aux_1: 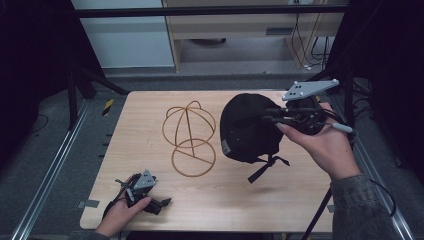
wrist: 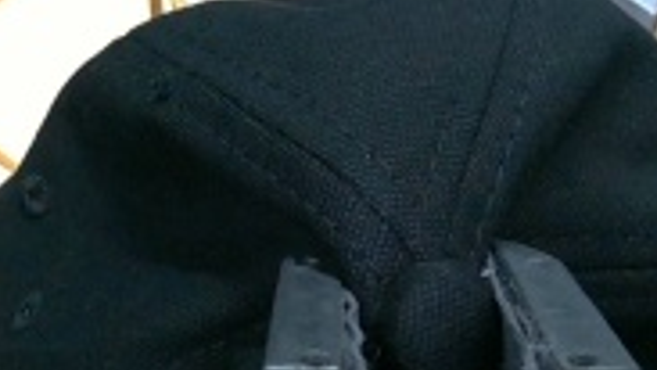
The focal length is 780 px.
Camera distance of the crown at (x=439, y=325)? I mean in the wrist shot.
The crown at (x=439, y=325) has a depth from the camera of 9.2 centimetres.
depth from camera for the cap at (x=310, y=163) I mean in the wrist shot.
The cap at (x=310, y=163) has a depth from the camera of 10.7 centimetres.
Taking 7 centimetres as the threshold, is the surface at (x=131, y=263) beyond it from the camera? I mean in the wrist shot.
Yes
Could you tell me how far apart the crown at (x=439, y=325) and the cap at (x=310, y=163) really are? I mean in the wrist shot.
The actual distance between the crown at (x=439, y=325) and the cap at (x=310, y=163) is close to 2.9 centimetres.
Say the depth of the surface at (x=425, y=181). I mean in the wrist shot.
The surface at (x=425, y=181) sits 10.7 centimetres from the camera.
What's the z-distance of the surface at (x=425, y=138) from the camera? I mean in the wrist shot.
The distance from the camera to the surface at (x=425, y=138) is 11.2 centimetres.
